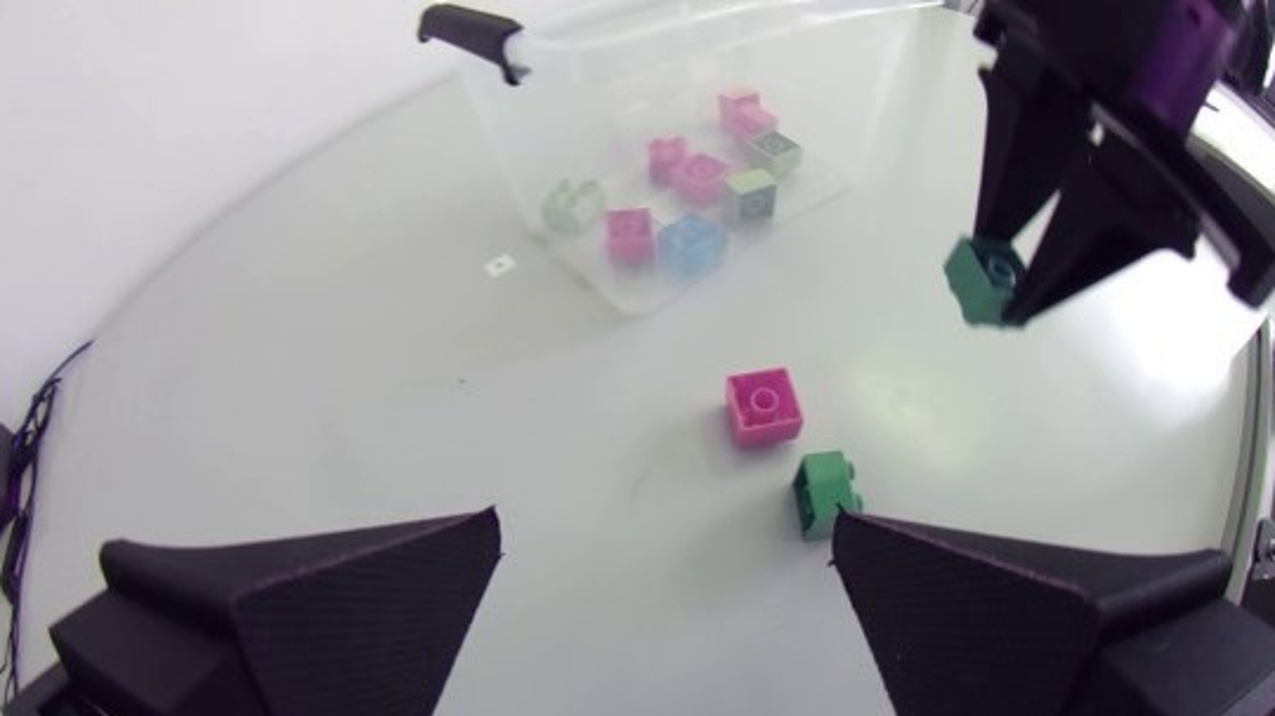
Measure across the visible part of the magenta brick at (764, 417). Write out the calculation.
Real span ≈ 3.7 cm
Edge pixels: (758, 371), (769, 444)
Span in pixels = sqrt((769 - 758)^2 + (444 - 371)^2) = 74 px
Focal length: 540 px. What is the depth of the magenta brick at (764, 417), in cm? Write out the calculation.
Distance = focal length * real span / span in pixels = 540 * 3.7 / 74 = 27.0 cm
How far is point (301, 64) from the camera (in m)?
0.413
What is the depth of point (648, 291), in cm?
31.5
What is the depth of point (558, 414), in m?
0.283
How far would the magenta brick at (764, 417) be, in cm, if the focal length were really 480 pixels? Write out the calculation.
Distance = focal length * real span / span in pixels = 480 * 3.7 / 74 = 24.0 cm
